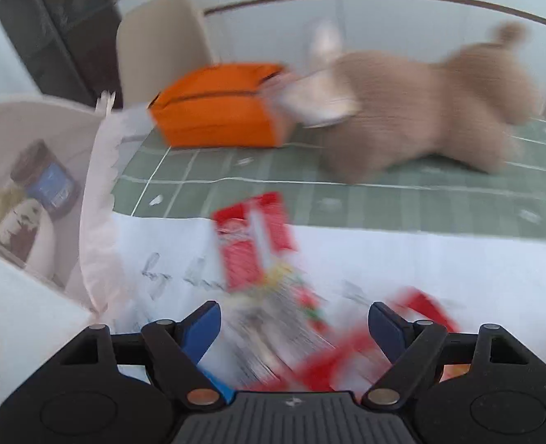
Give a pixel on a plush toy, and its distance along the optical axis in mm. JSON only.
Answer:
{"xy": [425, 101], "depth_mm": 200}

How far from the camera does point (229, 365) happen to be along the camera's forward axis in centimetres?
19.2

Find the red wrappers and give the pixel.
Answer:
(371, 348)

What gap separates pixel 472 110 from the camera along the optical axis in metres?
0.200

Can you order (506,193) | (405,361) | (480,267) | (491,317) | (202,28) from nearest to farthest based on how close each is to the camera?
(405,361)
(491,317)
(480,267)
(506,193)
(202,28)

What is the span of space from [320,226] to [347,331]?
8.7cm

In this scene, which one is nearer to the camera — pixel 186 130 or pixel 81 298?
pixel 81 298

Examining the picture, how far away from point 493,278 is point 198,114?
0.303 meters

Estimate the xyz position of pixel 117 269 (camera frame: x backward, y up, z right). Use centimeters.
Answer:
(-25.0, -4.1, -14.1)

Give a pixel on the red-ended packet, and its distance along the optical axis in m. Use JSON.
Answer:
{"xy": [241, 259], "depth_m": 0.239}

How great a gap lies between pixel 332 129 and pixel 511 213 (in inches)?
6.86

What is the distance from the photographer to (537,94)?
0.564 ft

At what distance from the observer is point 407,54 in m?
0.851

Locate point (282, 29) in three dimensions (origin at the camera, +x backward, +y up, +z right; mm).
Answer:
(-890, 651, 21)

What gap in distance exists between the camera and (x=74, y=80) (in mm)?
1184

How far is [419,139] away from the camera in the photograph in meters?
0.213

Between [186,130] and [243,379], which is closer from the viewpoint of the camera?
[243,379]

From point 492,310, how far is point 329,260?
130mm

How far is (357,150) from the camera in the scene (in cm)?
23.1

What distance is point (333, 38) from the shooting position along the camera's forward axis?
0.218 m

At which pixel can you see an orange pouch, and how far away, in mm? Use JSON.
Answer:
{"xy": [219, 109], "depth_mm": 284}
